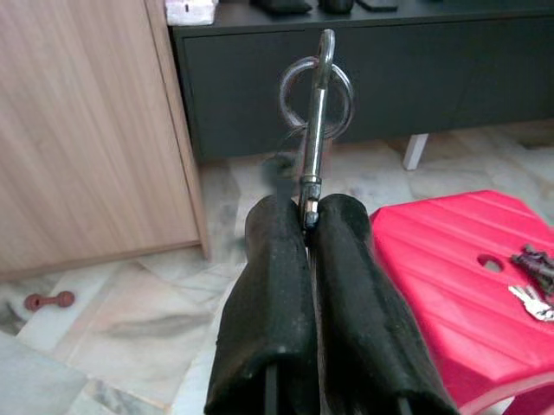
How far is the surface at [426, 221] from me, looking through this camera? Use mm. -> Approximately 512 mm.
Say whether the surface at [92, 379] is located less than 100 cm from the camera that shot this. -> Yep.
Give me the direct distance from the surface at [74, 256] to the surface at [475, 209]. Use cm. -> Approximately 88.2 cm.
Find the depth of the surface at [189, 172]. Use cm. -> Approximately 77.8 cm.
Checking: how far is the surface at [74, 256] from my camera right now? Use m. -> Approximately 0.869 m.
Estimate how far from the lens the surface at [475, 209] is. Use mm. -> Approximately 533 mm.
